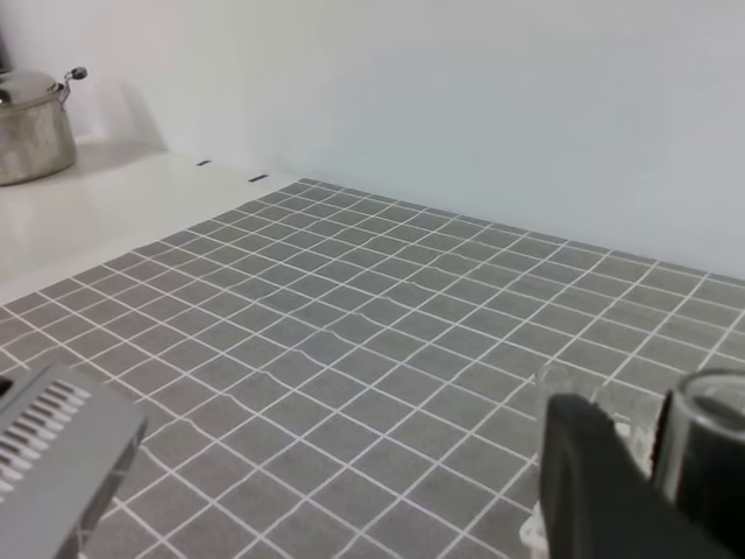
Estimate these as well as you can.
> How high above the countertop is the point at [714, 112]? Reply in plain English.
It's 0.147 m up.
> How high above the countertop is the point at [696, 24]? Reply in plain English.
It's 0.217 m up.
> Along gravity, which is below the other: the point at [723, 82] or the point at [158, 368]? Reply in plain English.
The point at [158, 368] is lower.
